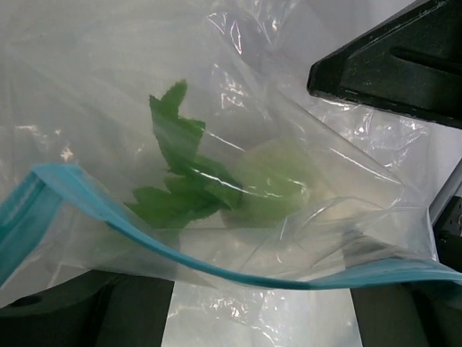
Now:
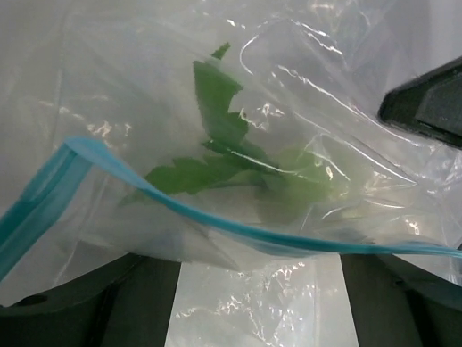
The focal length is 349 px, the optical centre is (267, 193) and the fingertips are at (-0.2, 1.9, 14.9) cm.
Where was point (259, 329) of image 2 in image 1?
[243, 315]
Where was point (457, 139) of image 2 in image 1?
[383, 102]
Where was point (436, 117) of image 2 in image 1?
[360, 83]
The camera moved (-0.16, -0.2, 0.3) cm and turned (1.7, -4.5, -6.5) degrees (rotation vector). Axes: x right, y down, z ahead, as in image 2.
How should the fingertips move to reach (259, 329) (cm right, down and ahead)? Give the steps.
Match in image 1: (243, 315)
Lens distortion: small
Corrected for the turn = (243, 315) rotated by (-1.7, 4.5, 6.5) degrees = (256, 324)
Shift in y = 324 - 329 = -5 px, too small to triangulate
Estimated depth: about 19.9 cm
Right of the camera = (x - centre x) * depth / focal length = (259 - 267) * 19.9 / 349 = -0.5 cm
Down from the camera = (y - centre y) * depth / focal length = (329 - 193) * 19.9 / 349 = 7.8 cm
Offset = (right, down, depth) - fingertips = (-0.5, 7.8, 19.9) - (-0.2, 1.9, 14.9) = (-0.3, 5.9, 5.0) cm
Is that point where the fingertips would close? no
